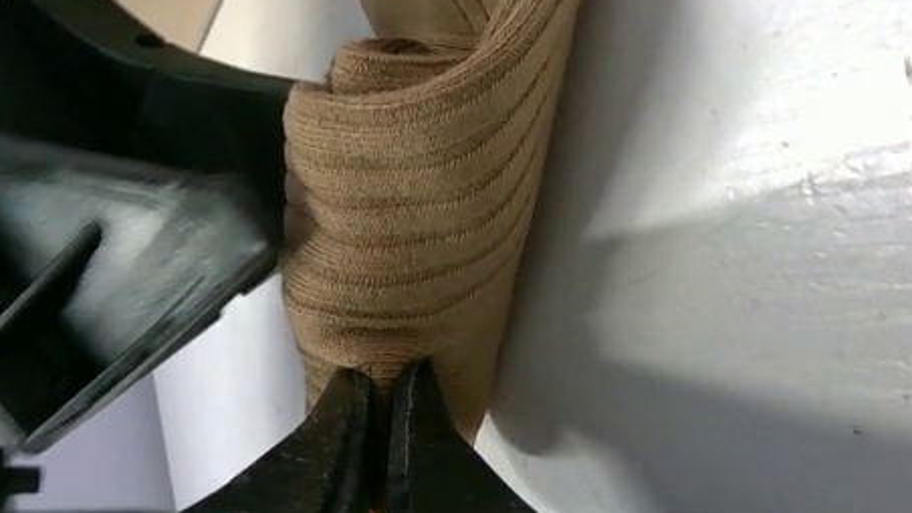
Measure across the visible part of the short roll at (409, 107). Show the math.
True span ≈ 4.1 cm
Endpoints: (290, 96), (553, 121)
Span in pixels = √((553 − 290)² + (121 − 96)²) = 264 px
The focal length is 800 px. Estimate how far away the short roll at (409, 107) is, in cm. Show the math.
Depth = focal length × true span ÷ span in pixels = 800 × 4.1 ÷ 264 = 12.4 cm
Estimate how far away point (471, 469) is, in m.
0.092
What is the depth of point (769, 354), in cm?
10.1
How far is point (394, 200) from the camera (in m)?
0.120
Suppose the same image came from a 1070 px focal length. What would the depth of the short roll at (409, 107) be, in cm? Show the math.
Depth = focal length × true span ÷ span in pixels = 1070 × 4.1 ÷ 264 = 16.6 cm
